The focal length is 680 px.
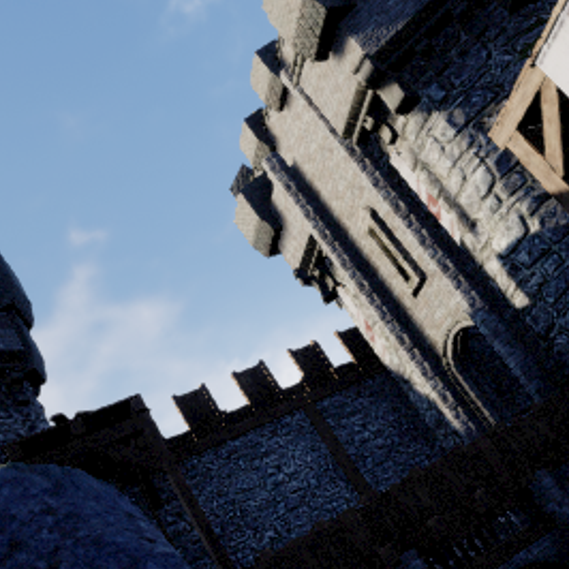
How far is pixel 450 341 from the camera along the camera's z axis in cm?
1700

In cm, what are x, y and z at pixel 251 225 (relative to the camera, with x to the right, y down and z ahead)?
(-97, -169, 2242)

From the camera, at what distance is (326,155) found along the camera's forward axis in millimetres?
19498

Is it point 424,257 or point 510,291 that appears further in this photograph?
point 424,257

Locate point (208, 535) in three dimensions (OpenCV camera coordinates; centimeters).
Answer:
(-153, 512, 1333)

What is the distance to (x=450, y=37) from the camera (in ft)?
52.8

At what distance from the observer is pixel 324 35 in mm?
16965

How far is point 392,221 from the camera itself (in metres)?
17.8

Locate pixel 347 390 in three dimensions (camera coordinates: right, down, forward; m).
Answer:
(1.95, 3.28, 20.44)

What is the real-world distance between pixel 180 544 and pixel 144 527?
5.84 metres

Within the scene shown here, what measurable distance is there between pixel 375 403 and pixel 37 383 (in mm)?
9482

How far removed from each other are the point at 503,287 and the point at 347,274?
518cm

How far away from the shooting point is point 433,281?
17.0m

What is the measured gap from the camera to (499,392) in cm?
1769

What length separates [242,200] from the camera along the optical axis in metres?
22.4

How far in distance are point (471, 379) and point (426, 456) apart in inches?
139

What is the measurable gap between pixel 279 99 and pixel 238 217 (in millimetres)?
6377

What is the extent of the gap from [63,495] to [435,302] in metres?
10.1

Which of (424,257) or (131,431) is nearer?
(131,431)

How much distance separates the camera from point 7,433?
15.7 meters
